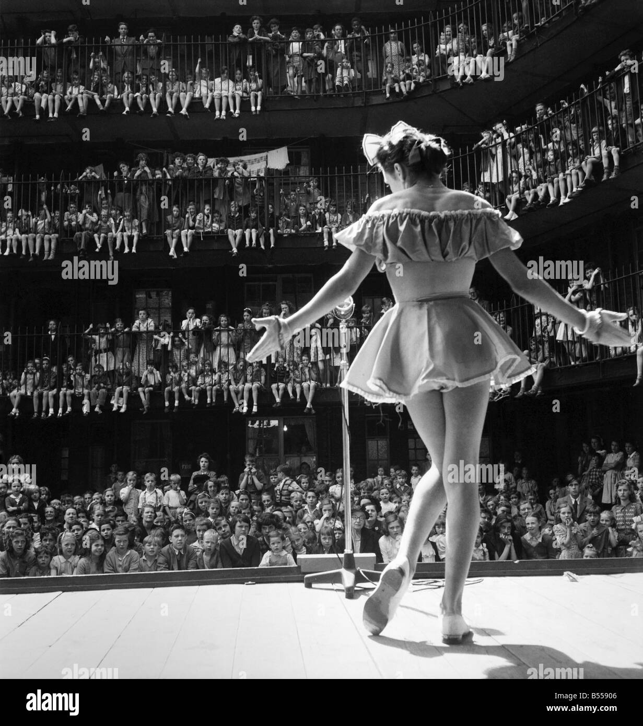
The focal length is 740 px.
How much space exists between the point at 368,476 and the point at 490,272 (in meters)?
4.32

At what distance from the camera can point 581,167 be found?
9.95 m

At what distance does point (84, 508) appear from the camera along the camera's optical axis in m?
9.10

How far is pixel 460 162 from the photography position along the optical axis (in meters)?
12.5

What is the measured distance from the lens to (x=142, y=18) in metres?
14.2

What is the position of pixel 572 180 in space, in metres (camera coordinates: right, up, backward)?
(3.41, 2.48, -10.09)

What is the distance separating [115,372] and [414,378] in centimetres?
1060

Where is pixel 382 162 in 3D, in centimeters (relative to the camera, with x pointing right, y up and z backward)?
(20, 65, -241)

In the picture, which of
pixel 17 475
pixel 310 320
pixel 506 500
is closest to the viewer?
pixel 310 320

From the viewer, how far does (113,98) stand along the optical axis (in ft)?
41.3

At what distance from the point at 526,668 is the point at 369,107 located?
12.1 metres

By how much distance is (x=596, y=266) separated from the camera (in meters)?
11.6

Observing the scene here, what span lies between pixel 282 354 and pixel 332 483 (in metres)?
2.77

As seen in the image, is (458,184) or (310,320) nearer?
(310,320)

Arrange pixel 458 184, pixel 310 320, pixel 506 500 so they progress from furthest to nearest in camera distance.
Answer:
pixel 458 184 > pixel 506 500 > pixel 310 320

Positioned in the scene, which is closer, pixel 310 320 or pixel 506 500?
pixel 310 320

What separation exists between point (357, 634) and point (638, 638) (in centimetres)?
81

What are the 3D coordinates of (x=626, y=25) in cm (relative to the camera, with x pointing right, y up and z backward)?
(430, 476, -1049)

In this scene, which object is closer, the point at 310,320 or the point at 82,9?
the point at 310,320

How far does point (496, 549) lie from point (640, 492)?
229 cm

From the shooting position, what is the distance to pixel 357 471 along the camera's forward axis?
44.4 feet

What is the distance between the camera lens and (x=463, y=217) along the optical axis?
2.21 metres

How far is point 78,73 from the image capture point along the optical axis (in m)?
12.9
